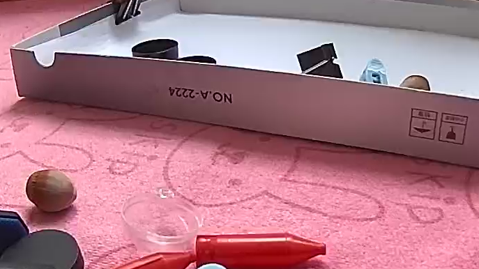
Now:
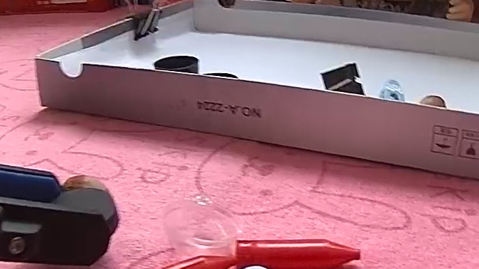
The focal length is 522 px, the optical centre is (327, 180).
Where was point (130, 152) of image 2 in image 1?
[101, 142]
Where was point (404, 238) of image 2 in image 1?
[376, 230]
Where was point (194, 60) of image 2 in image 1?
[174, 44]
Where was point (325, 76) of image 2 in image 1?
[301, 57]
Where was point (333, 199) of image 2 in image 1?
[304, 188]
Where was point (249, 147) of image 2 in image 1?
[223, 133]
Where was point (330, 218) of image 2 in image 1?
[299, 209]
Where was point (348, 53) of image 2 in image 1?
[334, 31]
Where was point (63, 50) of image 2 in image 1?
[40, 38]
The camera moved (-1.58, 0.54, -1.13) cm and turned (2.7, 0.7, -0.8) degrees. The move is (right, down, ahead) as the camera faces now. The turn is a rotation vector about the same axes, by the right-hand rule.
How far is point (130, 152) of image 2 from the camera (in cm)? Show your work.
Same point in image 1: (101, 142)
Lens distortion: too large to triangulate
Estimated depth ≈ 26.7 cm
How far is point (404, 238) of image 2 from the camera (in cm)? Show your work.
Same point in image 1: (376, 230)
Lens distortion: small
Corrected for the turn = (376, 230) rotated by (-2.7, -0.7, 0.8) degrees = (369, 256)
Shift in x = 369 − 404 = -35 px
Pixels from centre = 369 − 327 = 42 px
Depth = (focal length × move right − pixels from centre × move ahead) / shift = (522 × (-1.58) − 42 × (-1.13)) / (-35) = (-824.76 − (-47.46)) / (-35) = -777.3 / (-35) = 22.2 cm
